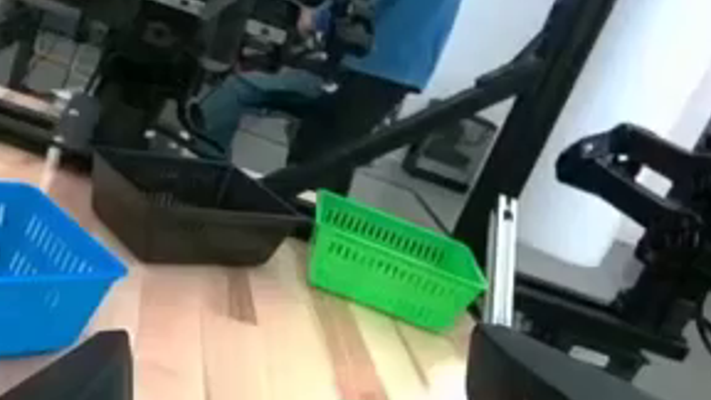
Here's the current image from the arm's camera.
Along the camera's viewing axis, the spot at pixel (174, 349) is 49.0 centimeters out.
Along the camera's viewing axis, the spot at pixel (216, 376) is 47.9 centimeters out.
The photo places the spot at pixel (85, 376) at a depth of 8.4 centimeters.
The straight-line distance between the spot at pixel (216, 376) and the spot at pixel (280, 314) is 13.5 centimeters.
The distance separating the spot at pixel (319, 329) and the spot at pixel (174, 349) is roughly 14.8 centimeters.
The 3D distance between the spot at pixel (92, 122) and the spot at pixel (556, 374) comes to 70.4 centimeters.
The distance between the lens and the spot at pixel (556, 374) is 9.1 centimeters.
